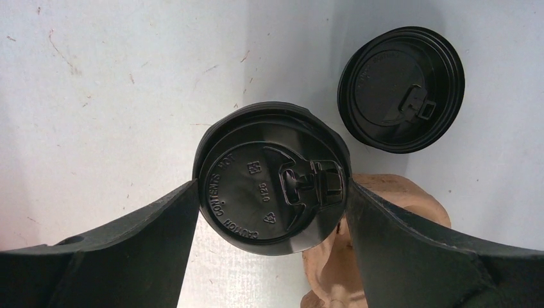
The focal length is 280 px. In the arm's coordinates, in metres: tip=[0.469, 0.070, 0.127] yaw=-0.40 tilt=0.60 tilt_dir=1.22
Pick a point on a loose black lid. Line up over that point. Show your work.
Loose black lid: pixel (401, 90)
Where the gripper would land: (271, 185)
Offset right in the picture ~ 0.101 m
Offset up in the picture ~ 0.045 m
Picture right, in the arm's axes = (cos(yaw), sin(yaw)) = (cos(-0.40), sin(-0.40)) = (0.921, -0.389)
Picture up, in the arm's axes = (-sin(yaw), cos(yaw)) = (0.389, 0.921)
Move = offset right * picture right + offset up * picture up = 0.101 * (0.921, -0.389) + 0.045 * (0.389, 0.921) = (0.111, 0.002) m
Goal = tip + move = (0.469, 0.070) + (0.111, 0.002) = (0.580, 0.072) m
Distance to move = sqrt(0.111**2 + 0.002**2) = 0.111 m
Already lined up (within 0.02 m)? 0.111 >= 0.02, so no
